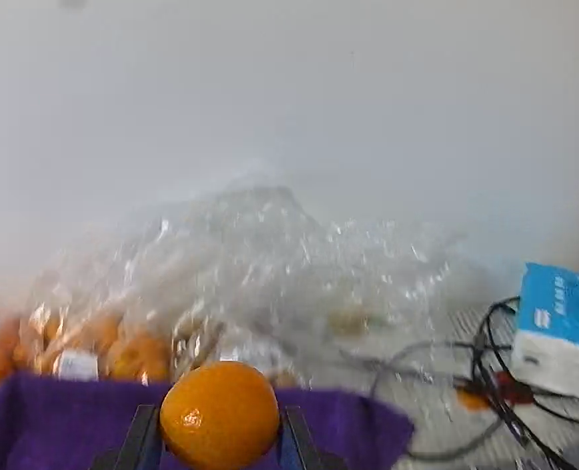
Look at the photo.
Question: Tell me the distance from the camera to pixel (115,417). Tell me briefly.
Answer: Along the camera's viewing axis, pixel (115,417) is 312 mm out.

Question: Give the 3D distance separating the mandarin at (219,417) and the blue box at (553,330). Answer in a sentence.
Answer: The distance of the mandarin at (219,417) from the blue box at (553,330) is about 344 mm.

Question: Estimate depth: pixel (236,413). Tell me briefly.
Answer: Pixel (236,413) has a depth from the camera of 97 mm.

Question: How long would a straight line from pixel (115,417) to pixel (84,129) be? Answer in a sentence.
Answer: The vector from pixel (115,417) to pixel (84,129) has a length of 282 mm.

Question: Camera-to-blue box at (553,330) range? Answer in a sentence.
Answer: The scene depth at the blue box at (553,330) is 314 mm.

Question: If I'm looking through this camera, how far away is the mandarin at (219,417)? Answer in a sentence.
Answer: Relative to the camera, the mandarin at (219,417) sits at a depth of 95 mm.

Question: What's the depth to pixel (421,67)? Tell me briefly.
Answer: In camera coordinates, pixel (421,67) has a depth of 364 mm.

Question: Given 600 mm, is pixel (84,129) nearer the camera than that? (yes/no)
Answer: yes

